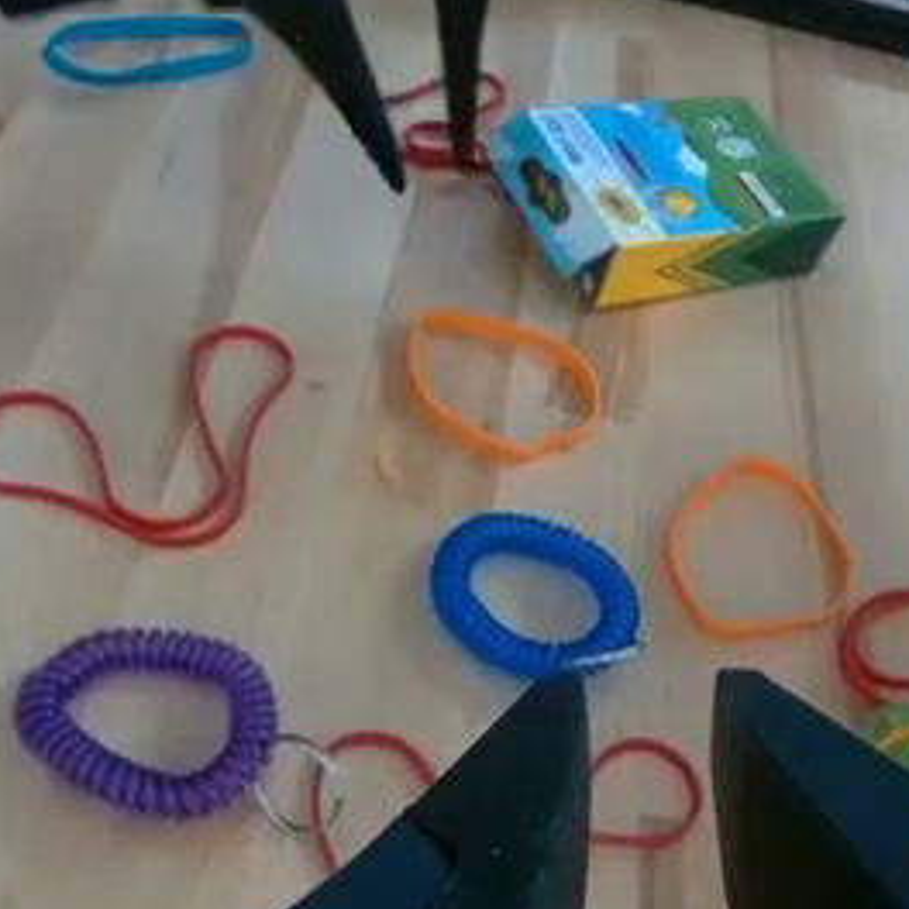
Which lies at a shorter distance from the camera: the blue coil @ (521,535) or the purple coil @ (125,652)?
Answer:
The purple coil
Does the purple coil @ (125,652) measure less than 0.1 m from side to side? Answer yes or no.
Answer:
Yes
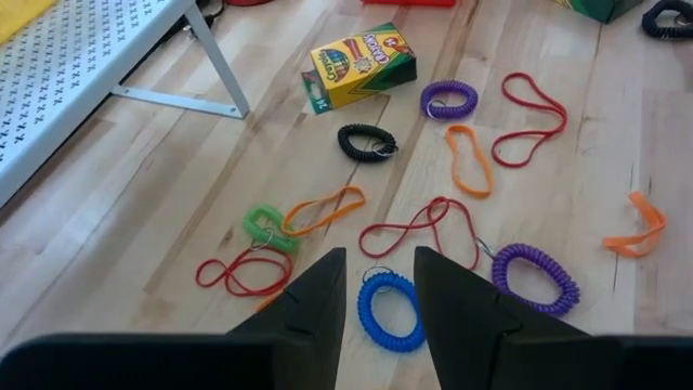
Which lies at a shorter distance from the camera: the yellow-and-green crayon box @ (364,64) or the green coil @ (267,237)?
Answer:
The green coil
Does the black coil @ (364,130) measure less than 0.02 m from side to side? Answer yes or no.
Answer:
No
